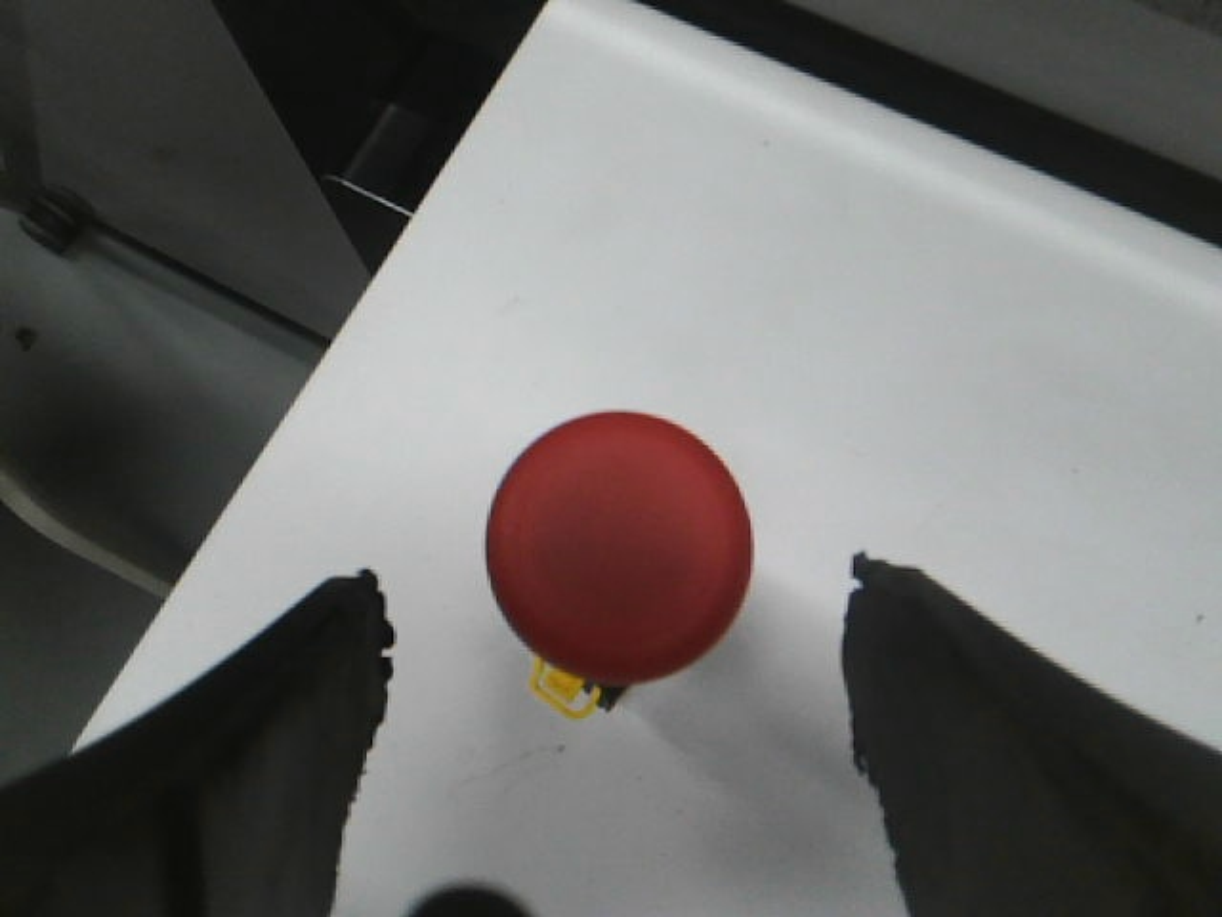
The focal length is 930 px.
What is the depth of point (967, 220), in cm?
23.0
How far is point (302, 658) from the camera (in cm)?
9.6
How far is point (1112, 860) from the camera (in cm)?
6.6
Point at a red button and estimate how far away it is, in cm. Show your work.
Position in the image: (617, 524)
Edge pixels: (560, 429), (679, 668)
Apparent size = sqrt((679 - 560)**2 + (668 - 429)**2) = 267 px
Real size ~ 3.8 cm
Distance = focal length * real size / apparent size = 930 * 3.8 / 267 = 13.2 cm
